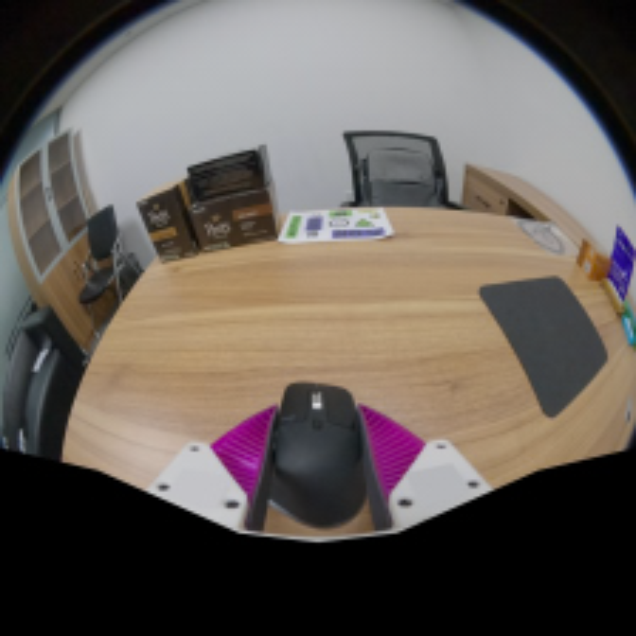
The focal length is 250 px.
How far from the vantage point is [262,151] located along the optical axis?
13.05 inches

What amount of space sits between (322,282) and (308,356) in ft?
0.38

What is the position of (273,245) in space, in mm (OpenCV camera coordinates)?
(-76, -123, 412)

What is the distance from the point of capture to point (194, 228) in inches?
15.99

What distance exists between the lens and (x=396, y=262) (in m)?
0.34

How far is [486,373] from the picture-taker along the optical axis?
0.672ft

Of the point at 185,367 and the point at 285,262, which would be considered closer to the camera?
the point at 185,367

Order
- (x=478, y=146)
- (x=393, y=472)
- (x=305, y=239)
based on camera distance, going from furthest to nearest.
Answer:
(x=478, y=146), (x=305, y=239), (x=393, y=472)

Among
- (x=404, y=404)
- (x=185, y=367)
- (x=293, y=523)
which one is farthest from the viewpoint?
(x=185, y=367)

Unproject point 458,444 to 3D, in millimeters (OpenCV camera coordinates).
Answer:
(118, 108, 164)

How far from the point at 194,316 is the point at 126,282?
209.2 cm

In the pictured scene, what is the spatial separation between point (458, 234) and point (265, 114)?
55.33 inches

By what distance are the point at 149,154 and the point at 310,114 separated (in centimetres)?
118.4

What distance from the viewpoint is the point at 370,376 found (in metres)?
0.22

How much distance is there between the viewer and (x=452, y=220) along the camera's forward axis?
1.449 ft

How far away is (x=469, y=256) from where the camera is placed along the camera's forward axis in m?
0.34

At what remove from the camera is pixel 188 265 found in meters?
0.41

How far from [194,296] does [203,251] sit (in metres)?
0.13

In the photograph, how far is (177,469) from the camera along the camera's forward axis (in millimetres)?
71

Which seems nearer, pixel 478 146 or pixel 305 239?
pixel 305 239

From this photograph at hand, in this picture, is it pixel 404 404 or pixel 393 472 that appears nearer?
pixel 393 472

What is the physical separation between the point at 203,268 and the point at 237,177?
164mm

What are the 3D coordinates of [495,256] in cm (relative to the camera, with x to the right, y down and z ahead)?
(30.6, -10.4, 34.0)
